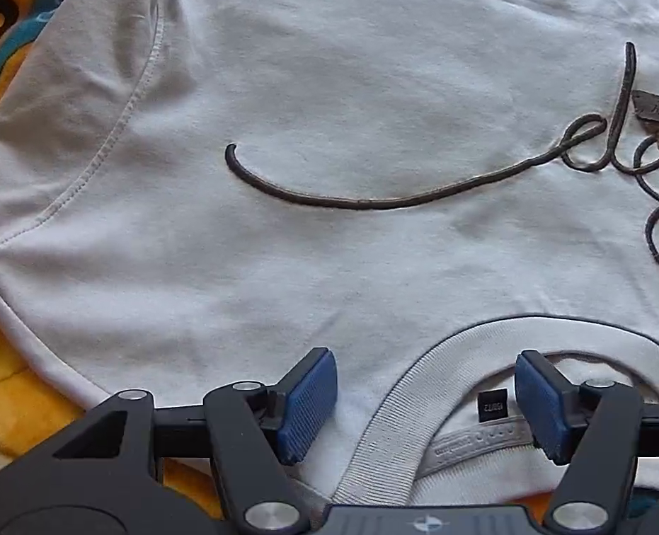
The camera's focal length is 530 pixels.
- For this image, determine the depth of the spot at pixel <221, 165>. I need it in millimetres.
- About 214 mm
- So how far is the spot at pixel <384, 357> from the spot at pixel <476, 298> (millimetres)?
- About 45 mm
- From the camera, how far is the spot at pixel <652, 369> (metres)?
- About 0.185 m
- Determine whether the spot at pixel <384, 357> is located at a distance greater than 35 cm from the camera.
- No
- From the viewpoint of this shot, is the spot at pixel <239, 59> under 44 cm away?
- Yes
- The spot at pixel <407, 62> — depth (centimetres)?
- About 24.8 cm
